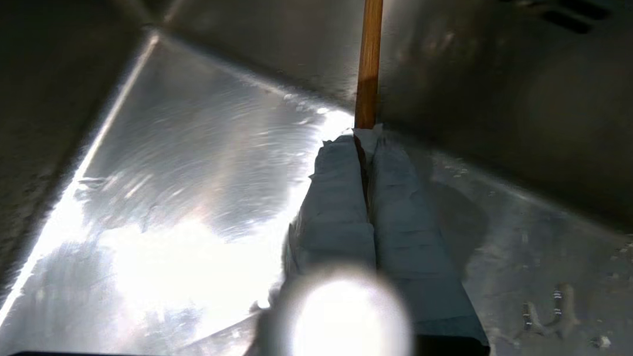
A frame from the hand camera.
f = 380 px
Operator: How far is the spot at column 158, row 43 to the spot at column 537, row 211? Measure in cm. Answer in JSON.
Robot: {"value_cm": 34.0}
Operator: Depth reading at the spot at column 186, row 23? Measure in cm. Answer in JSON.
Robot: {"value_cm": 29.6}
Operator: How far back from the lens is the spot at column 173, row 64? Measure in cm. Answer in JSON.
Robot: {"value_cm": 31.5}
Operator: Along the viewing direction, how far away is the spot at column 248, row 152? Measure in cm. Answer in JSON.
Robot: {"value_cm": 30.5}
